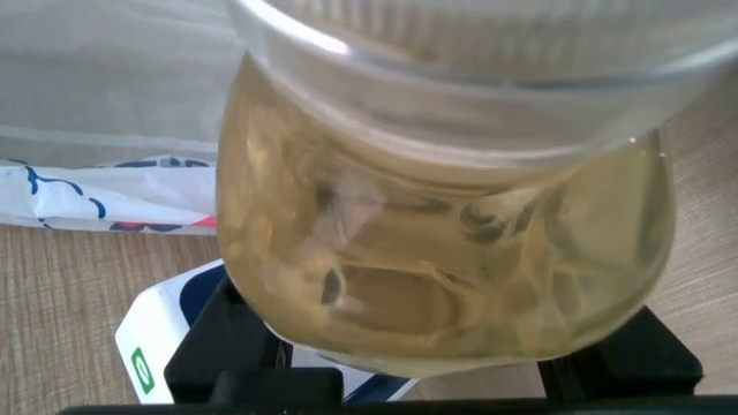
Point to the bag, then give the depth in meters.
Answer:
(104, 189), 0.174 meters

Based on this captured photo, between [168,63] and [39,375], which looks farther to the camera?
[168,63]

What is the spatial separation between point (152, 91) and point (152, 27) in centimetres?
5.4

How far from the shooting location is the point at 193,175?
0.686 feet

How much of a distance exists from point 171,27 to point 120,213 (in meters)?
0.18

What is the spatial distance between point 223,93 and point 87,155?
0.343 feet

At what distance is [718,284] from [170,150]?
43.5 cm

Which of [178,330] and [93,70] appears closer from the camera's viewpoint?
[178,330]

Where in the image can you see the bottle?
(449,231)

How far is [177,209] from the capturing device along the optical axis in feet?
0.62

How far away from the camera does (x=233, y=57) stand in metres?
0.30

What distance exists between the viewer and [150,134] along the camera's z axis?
0.812 feet

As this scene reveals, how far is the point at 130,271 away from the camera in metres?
0.20

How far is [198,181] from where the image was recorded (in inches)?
8.24

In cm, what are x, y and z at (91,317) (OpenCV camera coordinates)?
(-13.6, 5.5, 18.5)

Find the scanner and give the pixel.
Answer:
(151, 345)

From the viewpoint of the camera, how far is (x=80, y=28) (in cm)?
25.1

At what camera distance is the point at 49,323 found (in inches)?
6.97

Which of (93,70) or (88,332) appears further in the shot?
(93,70)

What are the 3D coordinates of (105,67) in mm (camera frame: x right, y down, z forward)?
(-175, -93, 250)
